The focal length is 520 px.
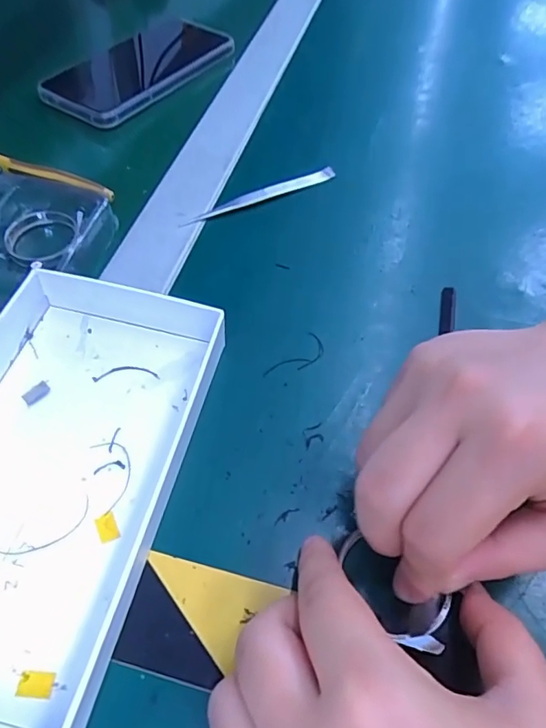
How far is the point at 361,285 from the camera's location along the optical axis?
0.958 feet

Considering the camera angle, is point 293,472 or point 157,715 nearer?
point 157,715

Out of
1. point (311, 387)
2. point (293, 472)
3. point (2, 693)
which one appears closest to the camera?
point (2, 693)

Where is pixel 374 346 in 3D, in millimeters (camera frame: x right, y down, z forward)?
(52, -9, 266)

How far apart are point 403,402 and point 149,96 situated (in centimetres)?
34.1

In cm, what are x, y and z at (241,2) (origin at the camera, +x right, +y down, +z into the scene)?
(-6.4, -73.7, 105.1)

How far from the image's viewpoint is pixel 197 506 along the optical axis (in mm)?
217

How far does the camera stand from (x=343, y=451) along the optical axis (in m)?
0.232

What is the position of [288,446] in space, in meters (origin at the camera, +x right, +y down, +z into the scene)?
(0.007, 0.038, 0.234)

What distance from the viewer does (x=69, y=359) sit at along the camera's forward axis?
9.88 inches

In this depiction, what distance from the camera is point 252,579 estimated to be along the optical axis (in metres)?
0.201

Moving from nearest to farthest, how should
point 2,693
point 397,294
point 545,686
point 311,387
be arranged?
point 545,686 < point 2,693 < point 311,387 < point 397,294

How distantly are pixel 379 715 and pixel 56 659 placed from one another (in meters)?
0.121

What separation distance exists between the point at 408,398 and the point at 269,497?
7.7cm

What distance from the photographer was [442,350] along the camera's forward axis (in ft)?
0.620

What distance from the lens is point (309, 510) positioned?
0.711 ft

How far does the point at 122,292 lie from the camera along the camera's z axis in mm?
249

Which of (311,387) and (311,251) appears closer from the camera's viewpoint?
(311,387)

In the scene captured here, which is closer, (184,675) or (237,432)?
(184,675)

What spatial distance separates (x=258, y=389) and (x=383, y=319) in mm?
81

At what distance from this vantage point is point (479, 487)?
5.89 inches

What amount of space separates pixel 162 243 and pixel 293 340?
0.344ft
